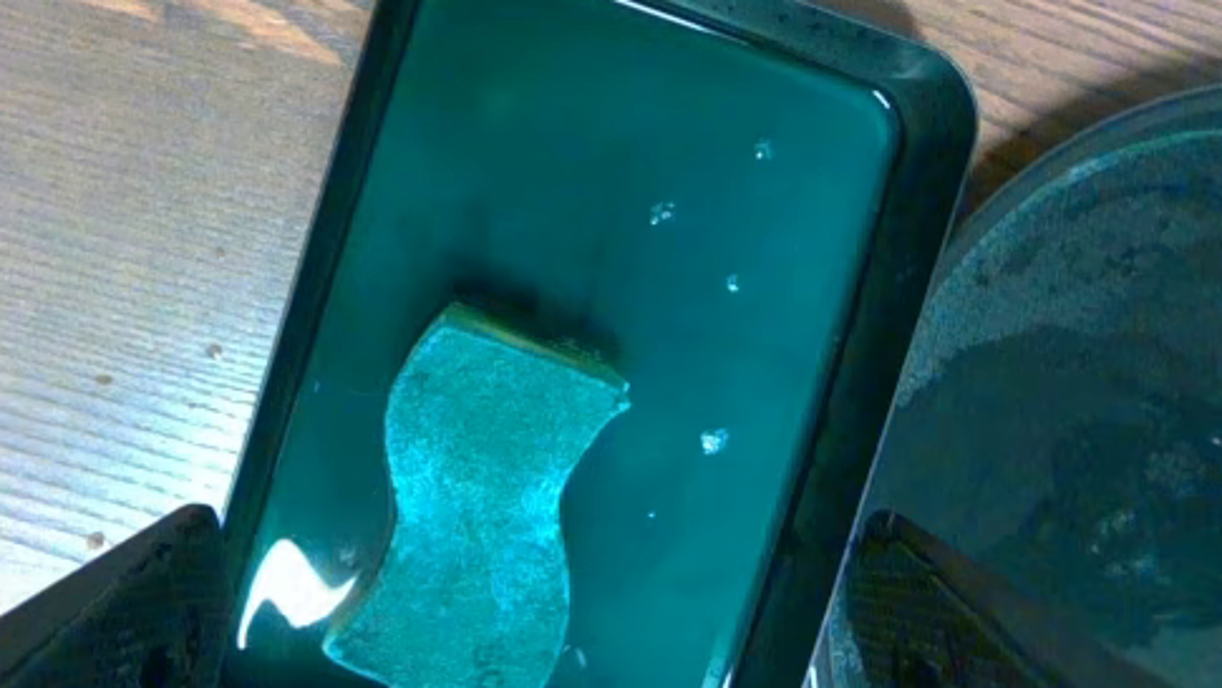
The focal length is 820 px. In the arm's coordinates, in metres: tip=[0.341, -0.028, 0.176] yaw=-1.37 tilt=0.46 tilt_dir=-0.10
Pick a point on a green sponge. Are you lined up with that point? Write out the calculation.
Green sponge: at (502, 401)
Going straight down, the gripper lands at: (462, 363)
Gap right in the picture ~ 0.012 m
Gap up in the picture ~ -0.012 m
Picture right, in the arm's axes = (cos(yaw), sin(yaw)) = (cos(-1.37), sin(-1.37)) = (0.199, -0.980)
Picture up, in the arm's axes = (-sin(yaw), cos(yaw)) = (0.980, 0.199)
Move = gap right * picture right + gap up * picture up = 0.012 * (0.199, -0.980) + (-0.012) * (0.980, 0.199) = (-0.009, -0.014) m
Goal = tip + move = (0.341, -0.028) + (-0.009, -0.014) = (0.332, -0.042) m
Distance to move = sqrt((-0.009)**2 + (-0.014)**2) = 0.017 m
Lined up (within 0.02 m)? 0.017 < 0.02, so yes
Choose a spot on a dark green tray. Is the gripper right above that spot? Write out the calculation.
Dark green tray: at (648, 157)
Going straight down, the gripper lands at: (462, 363)
Gap right in the picture ~ 0.065 m
Gap up in the picture ~ 0.067 m
Picture right, in the arm's axes = (cos(yaw), sin(yaw)) = (cos(-1.37), sin(-1.37)) = (0.199, -0.980)
Picture up, in the arm's axes = (-sin(yaw), cos(yaw)) = (0.980, 0.199)
Move = gap right * picture right + gap up * picture up = 0.065 * (0.199, -0.980) + 0.067 * (0.980, 0.199) = (0.079, -0.050) m
Goal = tip + move = (0.341, -0.028) + (0.079, -0.050) = (0.420, -0.078) m
Distance to move = sqrt(0.079**2 + (-0.050)**2) = 0.093 m
Lined up (within 0.02 m)? 0.093 >= 0.02, so no
